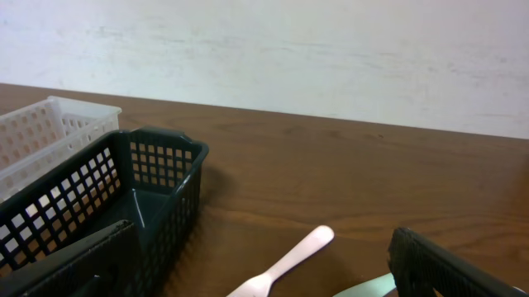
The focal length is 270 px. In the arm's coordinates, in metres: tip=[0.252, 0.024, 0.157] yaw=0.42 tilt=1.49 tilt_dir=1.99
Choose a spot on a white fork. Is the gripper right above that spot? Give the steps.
White fork: pixel (288, 260)
Where the gripper would land: below the image
Error right in the image ≈ 0.030 m
Error up in the image ≈ 0.123 m
Image right, in the arm's axes = (cos(yaw), sin(yaw)) = (cos(0.42), sin(0.42)) = (0.913, 0.408)
Image up, in the arm's axes = (-sin(yaw), cos(yaw)) = (-0.408, 0.913)
Move = error right * image right + error up * image up = 0.030 * (0.913, 0.408) + 0.123 * (-0.408, 0.913) = (-0.023, 0.125) m
Target = tip + move = (0.252, 0.024) + (-0.023, 0.125) = (0.229, 0.149) m
Distance to move = sqrt((-0.023)^2 + 0.125^2) = 0.127 m
Lined up (within 0.02 m)? 0.127 >= 0.02, so no
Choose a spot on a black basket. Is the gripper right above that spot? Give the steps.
Black basket: pixel (157, 138)
Where the gripper would land: below the image
Error right in the image ≈ -0.123 m
Error up in the image ≈ 0.210 m
Image right, in the arm's axes = (cos(yaw), sin(yaw)) = (cos(0.42), sin(0.42)) = (0.913, 0.408)
Image up, in the arm's axes = (-sin(yaw), cos(yaw)) = (-0.408, 0.913)
Move = error right * image right + error up * image up = -0.123 * (0.913, 0.408) + 0.210 * (-0.408, 0.913) = (-0.198, 0.142) m
Target = tip + move = (0.252, 0.024) + (-0.198, 0.142) = (0.054, 0.166) m
Distance to move = sqrt((-0.198)^2 + 0.142^2) = 0.244 m
Lined up (within 0.02 m)? 0.244 >= 0.02, so no
